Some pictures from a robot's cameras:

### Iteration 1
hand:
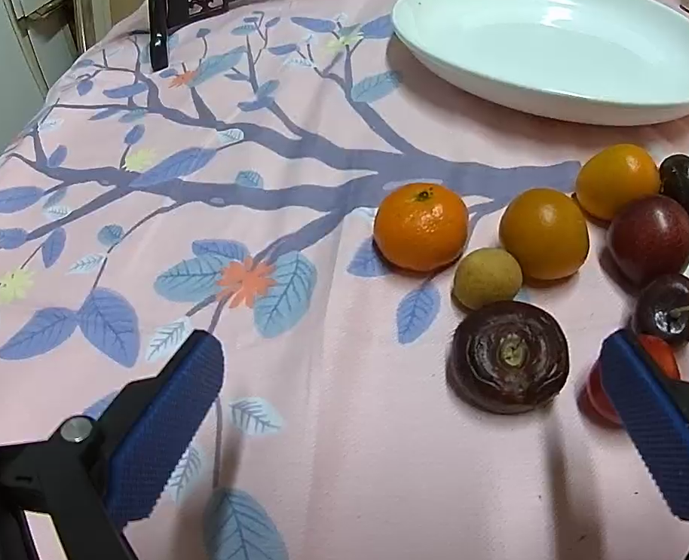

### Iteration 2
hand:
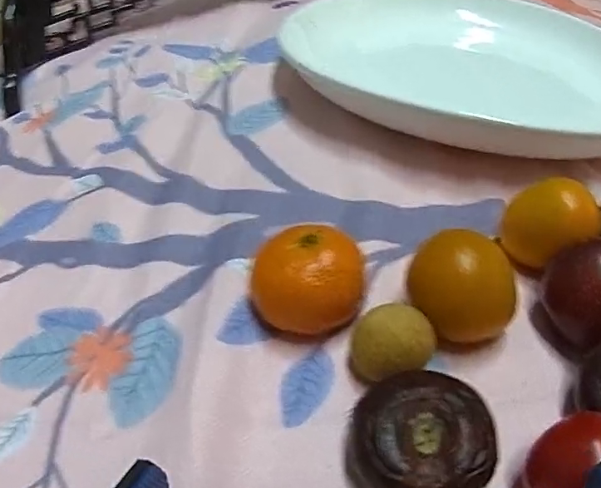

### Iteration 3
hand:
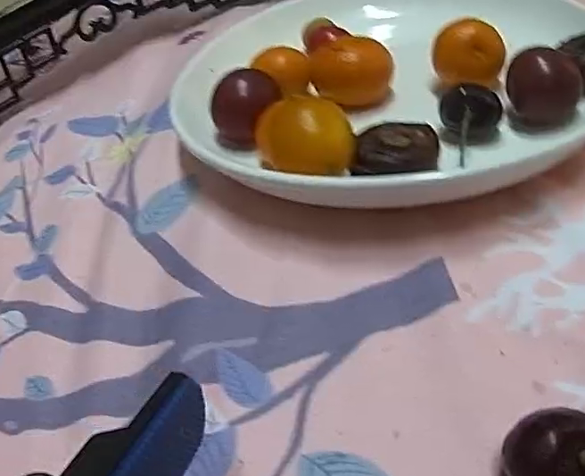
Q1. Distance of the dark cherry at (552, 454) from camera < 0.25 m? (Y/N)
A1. Y

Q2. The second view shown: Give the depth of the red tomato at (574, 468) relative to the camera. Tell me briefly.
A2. 0.102 m, roughly.

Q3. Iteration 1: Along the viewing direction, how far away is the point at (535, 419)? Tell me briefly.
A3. Around 0.145 m.

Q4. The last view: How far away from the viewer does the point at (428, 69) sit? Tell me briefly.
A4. Around 0.316 m.

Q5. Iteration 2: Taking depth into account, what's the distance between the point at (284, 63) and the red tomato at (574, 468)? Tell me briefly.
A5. roughly 0.299 m

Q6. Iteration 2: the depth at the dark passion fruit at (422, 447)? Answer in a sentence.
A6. It's about 0.118 m away.

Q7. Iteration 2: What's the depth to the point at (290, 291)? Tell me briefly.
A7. 0.156 m from the camera.

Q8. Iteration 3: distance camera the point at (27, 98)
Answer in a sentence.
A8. I'd say 0.438 m.

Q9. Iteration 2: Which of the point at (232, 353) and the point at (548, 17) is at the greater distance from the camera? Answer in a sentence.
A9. The point at (548, 17) is further away.

